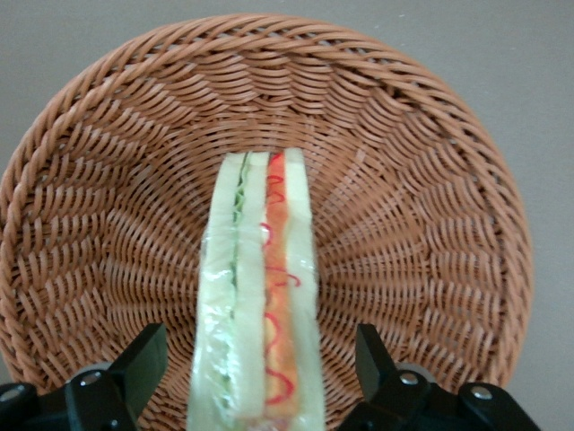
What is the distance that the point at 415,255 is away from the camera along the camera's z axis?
22.5 cm

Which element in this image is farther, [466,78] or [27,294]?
[466,78]

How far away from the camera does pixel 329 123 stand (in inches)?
8.34

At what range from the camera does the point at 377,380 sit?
11.5 centimetres

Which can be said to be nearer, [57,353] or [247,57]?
[247,57]

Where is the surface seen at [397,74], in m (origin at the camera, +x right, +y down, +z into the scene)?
(0.052, -0.070, 0.167)

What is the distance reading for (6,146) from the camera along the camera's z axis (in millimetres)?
231

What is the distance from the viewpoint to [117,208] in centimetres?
22.5

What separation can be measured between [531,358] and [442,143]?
182 mm

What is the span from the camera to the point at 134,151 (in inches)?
8.26

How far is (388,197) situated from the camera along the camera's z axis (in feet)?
0.72

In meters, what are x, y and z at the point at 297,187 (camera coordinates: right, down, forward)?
(0.004, -0.017, 0.183)

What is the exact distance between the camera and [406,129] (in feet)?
0.62

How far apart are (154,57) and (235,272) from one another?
0.11 metres

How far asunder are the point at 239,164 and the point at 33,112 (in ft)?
0.49

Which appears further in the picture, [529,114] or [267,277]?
[529,114]

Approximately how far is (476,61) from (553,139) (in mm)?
71
